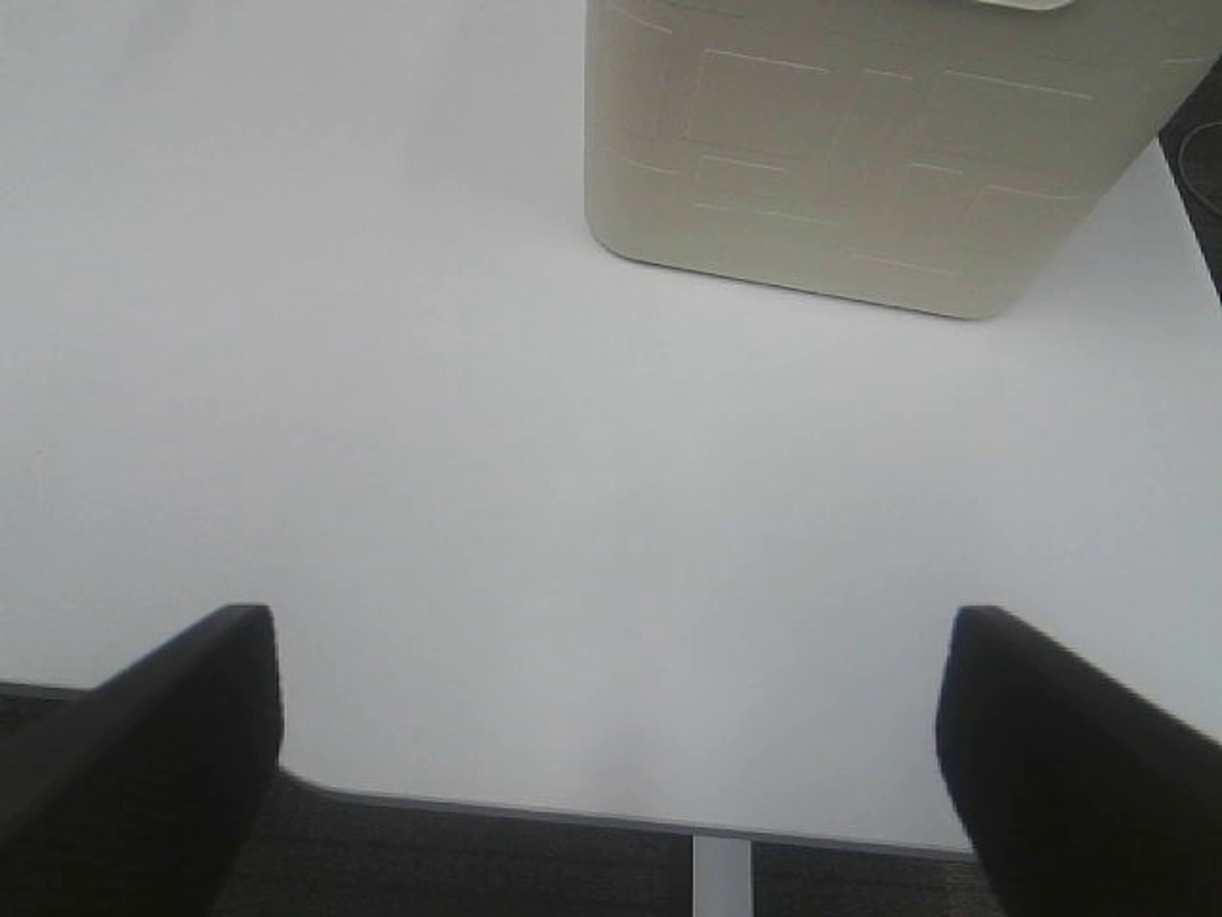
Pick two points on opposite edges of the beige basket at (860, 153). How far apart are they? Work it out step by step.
Actual size ~ 20.8 cm
Edge pixels: (585, 159), (1135, 159)
Apparent size = 1135 - 585 = 550 px
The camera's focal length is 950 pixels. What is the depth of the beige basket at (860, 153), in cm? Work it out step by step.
Distance from the camera = focal length * actual size / apparent size = 950 * 20.8 / 550 = 35.9 cm
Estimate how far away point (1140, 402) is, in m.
0.45
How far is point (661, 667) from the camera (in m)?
0.34
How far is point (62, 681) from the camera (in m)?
0.32
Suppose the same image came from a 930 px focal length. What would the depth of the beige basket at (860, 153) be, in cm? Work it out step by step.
Distance from the camera = focal length * actual size / apparent size = 930 * 20.8 / 550 = 35.2 cm
